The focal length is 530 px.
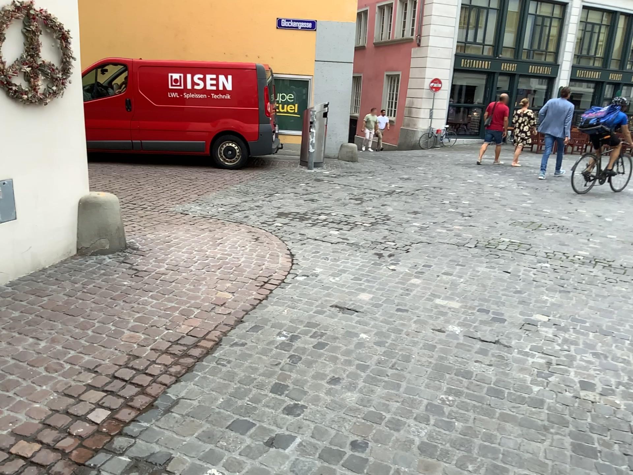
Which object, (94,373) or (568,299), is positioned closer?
(94,373)

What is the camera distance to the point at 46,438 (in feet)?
7.35

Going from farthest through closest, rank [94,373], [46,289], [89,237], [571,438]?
[89,237] → [46,289] → [94,373] → [571,438]

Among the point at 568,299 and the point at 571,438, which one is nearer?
the point at 571,438

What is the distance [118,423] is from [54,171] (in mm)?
2421

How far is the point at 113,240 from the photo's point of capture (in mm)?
4477

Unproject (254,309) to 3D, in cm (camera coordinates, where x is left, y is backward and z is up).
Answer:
(39, -365, -50)

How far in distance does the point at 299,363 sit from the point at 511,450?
1.17 metres

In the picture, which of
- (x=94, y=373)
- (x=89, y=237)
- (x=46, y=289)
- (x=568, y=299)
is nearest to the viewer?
(x=94, y=373)

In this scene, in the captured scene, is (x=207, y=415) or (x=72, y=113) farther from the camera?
(x=72, y=113)

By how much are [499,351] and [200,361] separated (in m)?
1.73

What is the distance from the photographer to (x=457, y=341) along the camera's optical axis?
320 centimetres

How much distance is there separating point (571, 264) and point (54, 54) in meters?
4.65

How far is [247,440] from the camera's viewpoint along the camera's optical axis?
7.42ft

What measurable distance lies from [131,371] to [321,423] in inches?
42.5

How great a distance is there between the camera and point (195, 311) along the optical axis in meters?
3.54

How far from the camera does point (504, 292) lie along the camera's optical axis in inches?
159

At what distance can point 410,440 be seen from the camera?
2.29 metres

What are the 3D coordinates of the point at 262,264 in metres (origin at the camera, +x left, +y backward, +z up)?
(0.43, -4.54, -0.23)

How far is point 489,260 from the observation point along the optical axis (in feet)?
15.9

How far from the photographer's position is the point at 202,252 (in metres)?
4.69

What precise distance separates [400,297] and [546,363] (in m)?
1.19

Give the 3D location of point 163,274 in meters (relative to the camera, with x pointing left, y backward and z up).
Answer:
(1.16, -4.12, -0.29)
